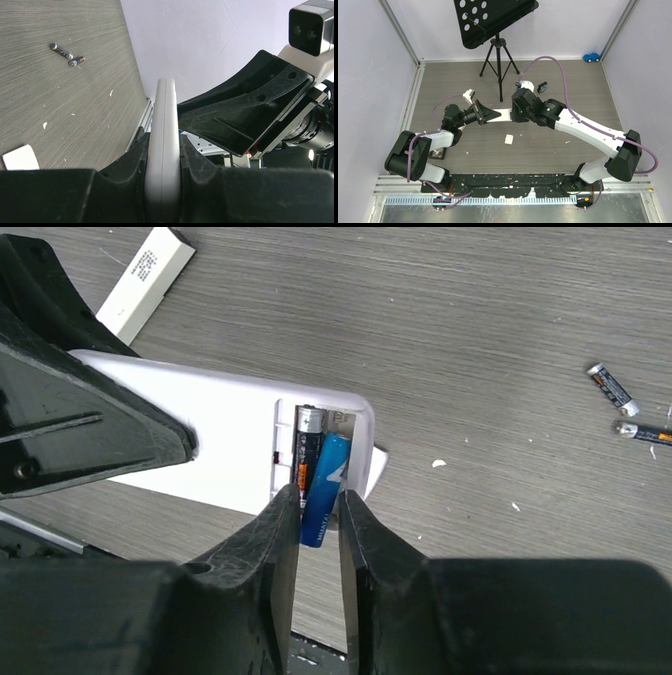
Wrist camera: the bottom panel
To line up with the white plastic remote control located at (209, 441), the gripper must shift left.
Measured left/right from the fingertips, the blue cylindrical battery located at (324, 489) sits 0.1 inches right.
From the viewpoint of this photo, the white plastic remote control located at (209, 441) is 6.1 inches away.
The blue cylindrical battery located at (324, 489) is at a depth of 5.7 inches.
